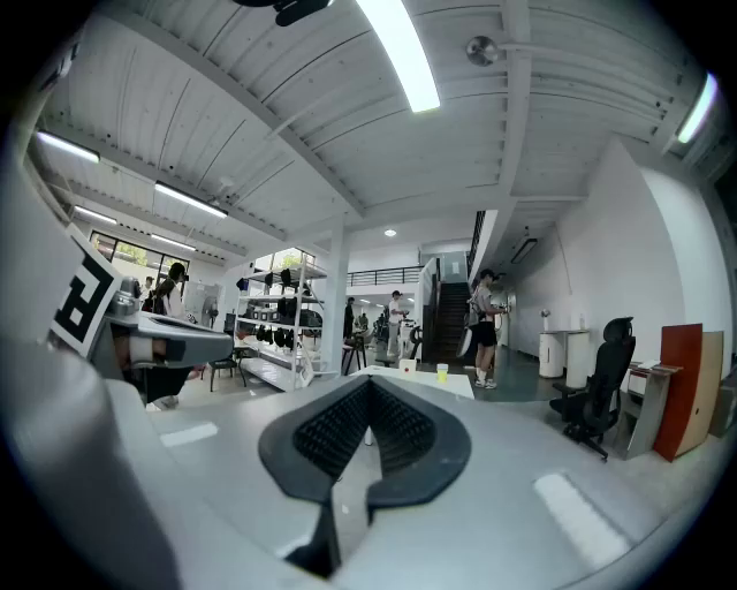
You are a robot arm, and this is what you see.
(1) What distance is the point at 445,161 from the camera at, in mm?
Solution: 1571 mm from the camera.
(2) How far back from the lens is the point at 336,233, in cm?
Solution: Somewhere near 266.7 cm.
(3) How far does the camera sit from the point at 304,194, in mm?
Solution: About 2226 mm.
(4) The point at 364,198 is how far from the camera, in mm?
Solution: 2343 mm from the camera.
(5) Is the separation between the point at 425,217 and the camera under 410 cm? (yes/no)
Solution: yes
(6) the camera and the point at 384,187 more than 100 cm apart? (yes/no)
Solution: yes
